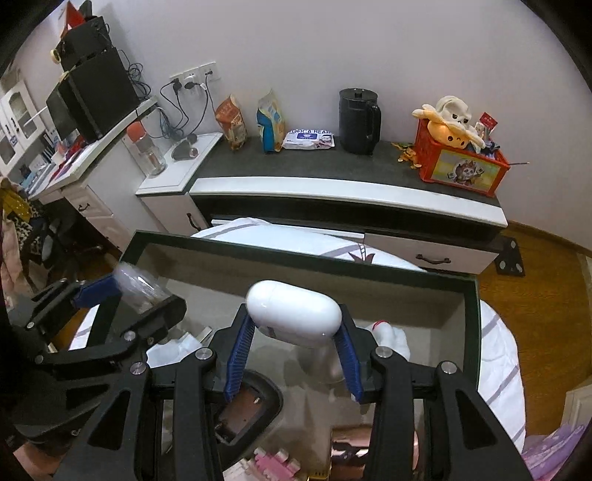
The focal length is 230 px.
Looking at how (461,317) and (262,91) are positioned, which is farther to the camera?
(262,91)

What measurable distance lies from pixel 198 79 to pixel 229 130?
289mm

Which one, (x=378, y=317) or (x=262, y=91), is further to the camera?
(x=262, y=91)

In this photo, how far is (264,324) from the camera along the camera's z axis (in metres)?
0.094

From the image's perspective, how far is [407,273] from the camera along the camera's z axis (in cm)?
12.9

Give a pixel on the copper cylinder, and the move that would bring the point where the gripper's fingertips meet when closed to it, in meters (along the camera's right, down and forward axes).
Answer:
[347, 444], offset (0.029, 0.066, -0.041)

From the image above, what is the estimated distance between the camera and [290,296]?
92 mm

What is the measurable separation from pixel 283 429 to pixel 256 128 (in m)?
1.011

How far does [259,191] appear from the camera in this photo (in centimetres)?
70.9

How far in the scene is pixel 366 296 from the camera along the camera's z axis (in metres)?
0.158

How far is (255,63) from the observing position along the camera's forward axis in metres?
0.615

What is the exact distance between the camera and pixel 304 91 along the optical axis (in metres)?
0.694

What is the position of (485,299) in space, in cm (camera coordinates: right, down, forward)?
(90.6, 21.4, 76.3)

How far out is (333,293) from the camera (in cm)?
16.7

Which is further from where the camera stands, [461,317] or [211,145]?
[211,145]

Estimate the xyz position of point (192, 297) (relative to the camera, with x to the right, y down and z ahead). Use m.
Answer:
(-0.091, 0.040, 0.194)

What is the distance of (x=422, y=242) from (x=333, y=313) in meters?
0.742

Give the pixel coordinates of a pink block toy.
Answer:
(273, 462)

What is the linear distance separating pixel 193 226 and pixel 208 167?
0.260 metres
